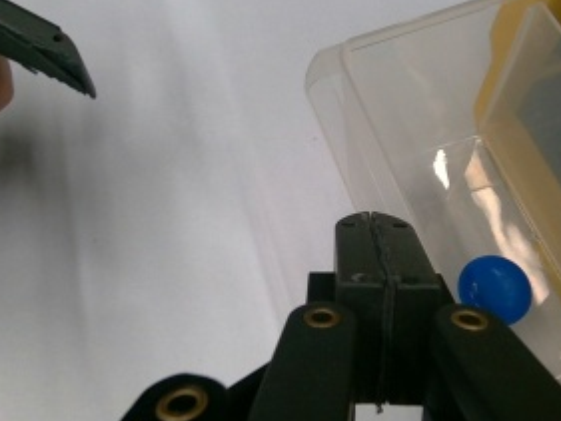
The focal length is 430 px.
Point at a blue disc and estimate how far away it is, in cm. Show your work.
Position in the image: (494, 286)
Opposite edges: (464, 270), (530, 302)
Size in the image = sqrt((530 - 464)**2 + (302 - 270)**2) = 73 px
True size ~ 2.8 cm
Depth = focal length * true size / size in the image = 430 * 2.8 / 73 = 16.5 cm
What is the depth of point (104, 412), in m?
0.19
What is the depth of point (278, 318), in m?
0.20
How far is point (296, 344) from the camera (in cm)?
6.4
